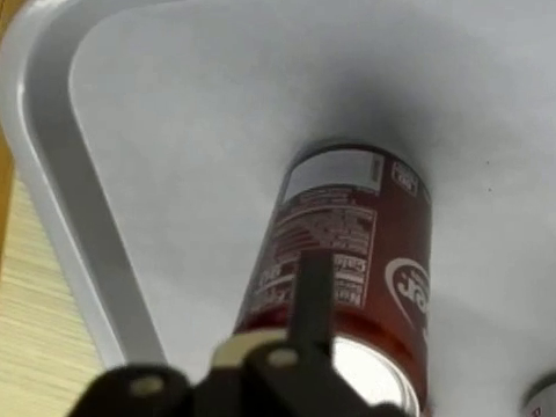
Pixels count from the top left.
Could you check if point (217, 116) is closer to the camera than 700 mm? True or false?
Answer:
true
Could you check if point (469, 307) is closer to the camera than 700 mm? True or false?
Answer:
true
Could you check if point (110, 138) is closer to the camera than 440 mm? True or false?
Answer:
true
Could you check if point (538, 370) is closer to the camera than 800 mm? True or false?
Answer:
true
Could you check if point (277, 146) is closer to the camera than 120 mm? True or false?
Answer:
false
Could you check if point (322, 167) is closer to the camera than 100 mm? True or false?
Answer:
false
